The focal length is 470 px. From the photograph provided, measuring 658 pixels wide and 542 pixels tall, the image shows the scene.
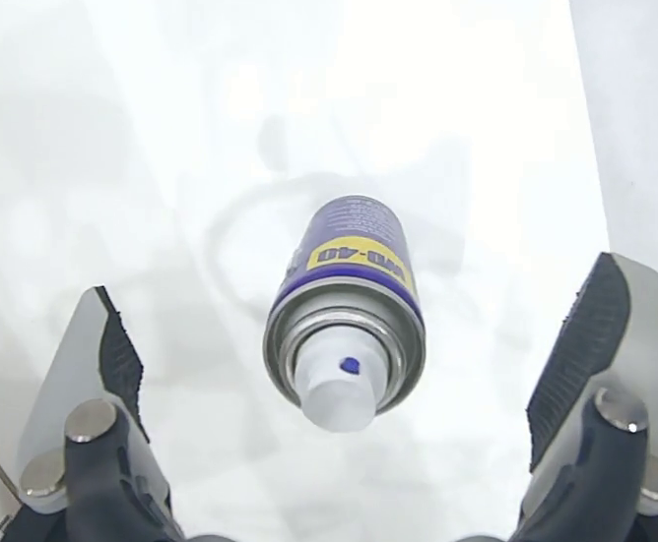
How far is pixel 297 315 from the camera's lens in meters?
0.12

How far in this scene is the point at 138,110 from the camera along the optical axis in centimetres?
19.9

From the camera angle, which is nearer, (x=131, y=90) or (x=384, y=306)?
(x=384, y=306)

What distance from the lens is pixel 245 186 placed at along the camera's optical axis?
0.687 feet

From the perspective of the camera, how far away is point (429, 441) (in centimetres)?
26.0

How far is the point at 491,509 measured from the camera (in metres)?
0.28

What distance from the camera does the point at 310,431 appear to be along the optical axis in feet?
0.86

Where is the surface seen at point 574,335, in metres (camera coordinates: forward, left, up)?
(0.092, -0.048, -0.014)

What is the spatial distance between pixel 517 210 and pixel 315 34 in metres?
0.11

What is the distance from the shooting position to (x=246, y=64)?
188 millimetres

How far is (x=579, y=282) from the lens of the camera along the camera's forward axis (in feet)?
0.71

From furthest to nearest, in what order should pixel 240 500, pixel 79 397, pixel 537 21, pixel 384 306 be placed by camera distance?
pixel 240 500, pixel 537 21, pixel 384 306, pixel 79 397

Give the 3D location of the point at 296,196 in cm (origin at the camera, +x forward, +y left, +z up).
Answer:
(21.0, 1.7, 3.0)

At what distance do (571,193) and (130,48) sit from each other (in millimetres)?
194

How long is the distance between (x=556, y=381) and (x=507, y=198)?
0.13m

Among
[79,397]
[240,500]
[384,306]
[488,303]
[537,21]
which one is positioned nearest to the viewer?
[79,397]

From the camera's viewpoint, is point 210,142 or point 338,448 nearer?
point 210,142

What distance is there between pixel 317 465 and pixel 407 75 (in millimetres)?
210

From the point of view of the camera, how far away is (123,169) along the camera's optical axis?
0.21m

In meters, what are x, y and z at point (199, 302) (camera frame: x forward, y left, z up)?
(0.235, 0.064, -0.017)

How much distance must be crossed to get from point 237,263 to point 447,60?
128 millimetres

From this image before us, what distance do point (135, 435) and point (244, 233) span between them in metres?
0.14

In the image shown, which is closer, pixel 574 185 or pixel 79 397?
pixel 79 397
